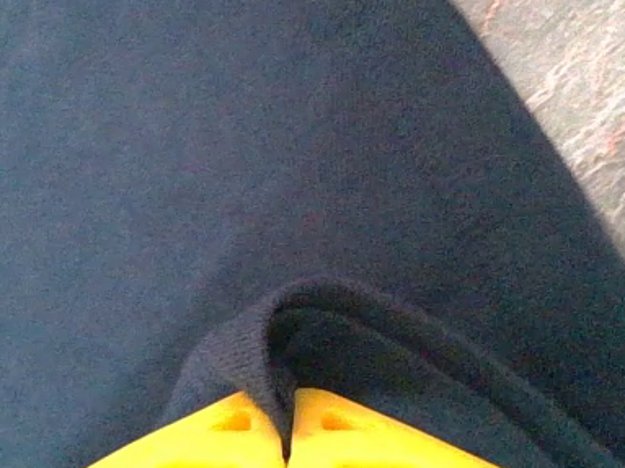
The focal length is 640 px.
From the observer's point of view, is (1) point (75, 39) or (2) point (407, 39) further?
(1) point (75, 39)

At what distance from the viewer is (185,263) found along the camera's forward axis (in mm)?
174

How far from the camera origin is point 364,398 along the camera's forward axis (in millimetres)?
146

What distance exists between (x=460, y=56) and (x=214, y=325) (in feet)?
0.302

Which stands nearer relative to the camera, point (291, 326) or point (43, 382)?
point (291, 326)

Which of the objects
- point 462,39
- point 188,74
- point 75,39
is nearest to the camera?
point 462,39

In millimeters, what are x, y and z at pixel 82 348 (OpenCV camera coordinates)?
(-71, 35, 197)

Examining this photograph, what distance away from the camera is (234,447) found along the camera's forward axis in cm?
7.4

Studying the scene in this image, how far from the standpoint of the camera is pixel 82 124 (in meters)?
0.190

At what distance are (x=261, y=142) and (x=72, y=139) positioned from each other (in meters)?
0.070

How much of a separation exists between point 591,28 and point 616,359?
0.063 meters

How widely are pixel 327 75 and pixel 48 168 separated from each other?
0.103m

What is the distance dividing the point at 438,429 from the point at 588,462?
1.15 inches

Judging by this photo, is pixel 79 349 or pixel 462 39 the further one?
pixel 79 349

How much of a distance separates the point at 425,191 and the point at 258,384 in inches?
2.60

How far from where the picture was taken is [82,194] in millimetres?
192

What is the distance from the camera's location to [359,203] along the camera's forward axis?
0.481ft

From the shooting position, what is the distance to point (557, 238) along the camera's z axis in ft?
0.415

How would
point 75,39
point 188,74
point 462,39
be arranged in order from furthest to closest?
point 75,39, point 188,74, point 462,39

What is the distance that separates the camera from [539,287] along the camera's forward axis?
5.07 inches

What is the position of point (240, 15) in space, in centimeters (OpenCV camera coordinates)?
(-1.8, -5.6, 15.9)

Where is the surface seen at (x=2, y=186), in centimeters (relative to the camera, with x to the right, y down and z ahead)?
(-10.5, -1.6, 21.1)

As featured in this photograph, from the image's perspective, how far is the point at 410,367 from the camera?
141 millimetres
